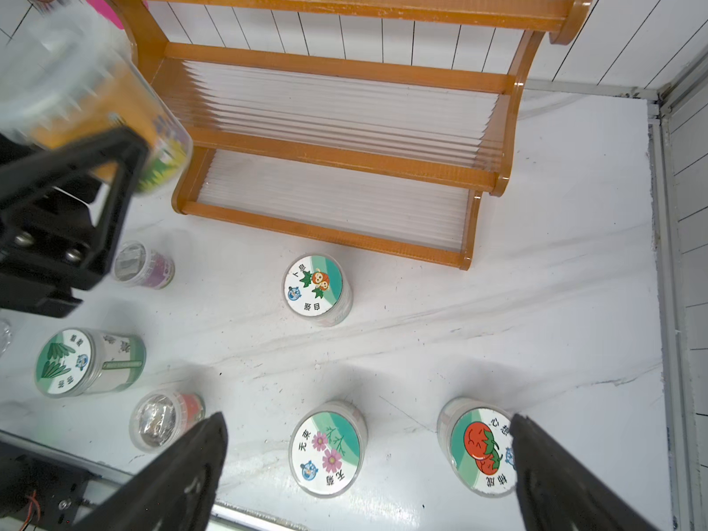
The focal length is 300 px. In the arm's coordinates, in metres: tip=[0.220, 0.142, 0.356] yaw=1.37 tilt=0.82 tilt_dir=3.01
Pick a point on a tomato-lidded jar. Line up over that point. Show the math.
Tomato-lidded jar: pixel (476, 448)
Going straight down, the gripper lands at: (385, 394)
Gap right in the picture ≈ 0.097 m
Gap up in the picture ≈ -0.047 m
Picture right, in the arm's axes = (cos(yaw), sin(yaw)) = (cos(1.37), sin(1.37)) = (0.199, 0.980)
Picture up, in the arm's axes = (-sin(yaw), cos(yaw)) = (-0.980, 0.199)
Move = gap right × picture right + gap up × picture up = 0.097 × (0.199, 0.980) + (-0.047) × (-0.980, 0.199) = (0.065, 0.086) m
Goal = tip + move = (0.220, 0.142) + (0.065, 0.086) = (0.285, 0.228) m
Length of the move = √(0.065² + 0.086²) = 0.108 m
Lined up already (within 0.02 m)? 0.108 ≥ 0.02, so no
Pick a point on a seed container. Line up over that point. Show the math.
Seed container: pixel (71, 87)
Going straight down, the gripper lands at: (385, 394)
Gap right in the picture ≈ -0.139 m
Gap up in the picture ≈ 0.135 m
Picture right, in the arm's axes = (cos(yaw), sin(yaw)) = (cos(1.37), sin(1.37)) = (0.199, 0.980)
Picture up, in the arm's axes = (-sin(yaw), cos(yaw)) = (-0.980, 0.199)
Move = gap right × picture right + gap up × picture up = -0.139 × (0.199, 0.980) + 0.135 × (-0.980, 0.199) = (-0.160, -0.109) m
Goal = tip + move = (0.220, 0.142) + (-0.160, -0.109) = (0.060, 0.033) m
Length of the move = √((-0.160)² + (-0.109)²) = 0.194 m
Lined up already (within 0.02 m)? 0.194 ≥ 0.02, so no
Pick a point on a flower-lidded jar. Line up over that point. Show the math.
Flower-lidded jar: pixel (327, 448)
Going straight down, the gripper lands at: (385, 394)
Gap right in the picture ≈ -0.063 m
Gap up in the picture ≈ -0.048 m
Picture right, in the arm's axes = (cos(yaw), sin(yaw)) = (cos(1.37), sin(1.37)) = (0.199, 0.980)
Picture up, in the arm's axes = (-sin(yaw), cos(yaw)) = (-0.980, 0.199)
Move = gap right × picture right + gap up × picture up = -0.063 × (0.199, 0.980) + (-0.048) × (-0.980, 0.199) = (0.035, -0.071) m
Goal = tip + move = (0.220, 0.142) + (0.035, -0.071) = (0.255, 0.071) m
Length of the move = √(0.035² + (-0.071)²) = 0.079 m
Lined up already (within 0.02 m)? 0.079 ≥ 0.02, so no
